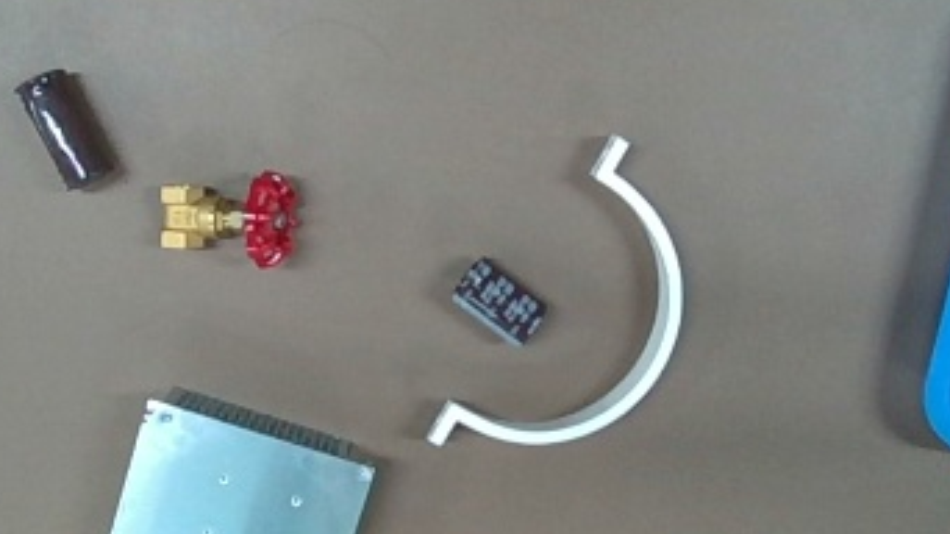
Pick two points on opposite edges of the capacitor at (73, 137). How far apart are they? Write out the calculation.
Real span: about 6.7 cm
Opposite edges: (41, 72), (99, 187)
Apparent span = sqrt((99 - 41)^2 + (187 - 72)^2) = 129 px
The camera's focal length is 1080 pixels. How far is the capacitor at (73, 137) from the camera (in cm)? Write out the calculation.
Depth = focal length * real span / apparent span = 1080 * 6.7 / 129 = 56.1 cm
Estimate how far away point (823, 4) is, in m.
0.594
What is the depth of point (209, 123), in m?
0.603
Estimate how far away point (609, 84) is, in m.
0.600
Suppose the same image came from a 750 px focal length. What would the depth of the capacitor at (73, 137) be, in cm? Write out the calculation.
Depth = focal length * real span / apparent span = 750 * 6.7 / 129 = 39.0 cm
